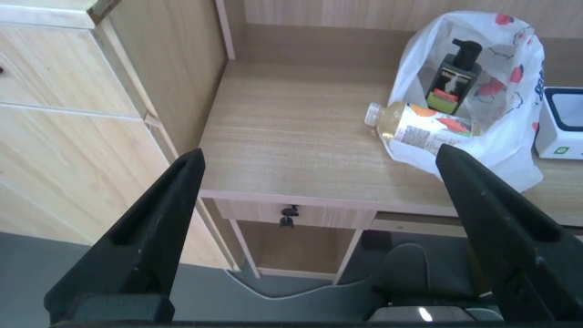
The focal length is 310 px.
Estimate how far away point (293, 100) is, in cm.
56.7
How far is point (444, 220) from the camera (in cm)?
51.1
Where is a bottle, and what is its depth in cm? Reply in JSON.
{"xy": [460, 69], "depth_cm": 47.2}
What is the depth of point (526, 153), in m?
0.388
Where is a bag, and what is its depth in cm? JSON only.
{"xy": [515, 99], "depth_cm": 41.2}
